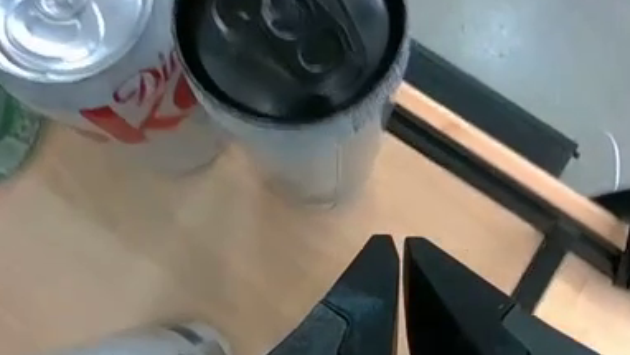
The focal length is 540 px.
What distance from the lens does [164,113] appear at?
0.635 feet

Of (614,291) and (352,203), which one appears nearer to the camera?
(352,203)

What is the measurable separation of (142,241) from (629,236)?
339mm

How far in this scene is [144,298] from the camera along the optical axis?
269mm

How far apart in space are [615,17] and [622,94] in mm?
206

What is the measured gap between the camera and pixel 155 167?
25.9cm

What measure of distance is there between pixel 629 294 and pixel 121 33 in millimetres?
393

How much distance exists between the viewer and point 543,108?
1274mm

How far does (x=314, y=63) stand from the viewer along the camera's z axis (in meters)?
0.123

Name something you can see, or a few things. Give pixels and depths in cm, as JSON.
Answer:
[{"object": "black-topped tall can", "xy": [297, 27], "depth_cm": 12.4}]

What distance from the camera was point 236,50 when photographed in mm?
125

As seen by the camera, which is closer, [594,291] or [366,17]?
[366,17]

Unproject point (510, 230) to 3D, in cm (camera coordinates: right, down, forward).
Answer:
(9.9, 2.7, 26.4)

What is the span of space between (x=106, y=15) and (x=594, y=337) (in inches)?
15.25

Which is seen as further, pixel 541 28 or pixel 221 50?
pixel 541 28

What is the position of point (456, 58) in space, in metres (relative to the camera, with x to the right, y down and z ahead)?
(0.351, -0.294, 1.304)

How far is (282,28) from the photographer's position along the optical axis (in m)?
0.124

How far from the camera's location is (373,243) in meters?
0.102
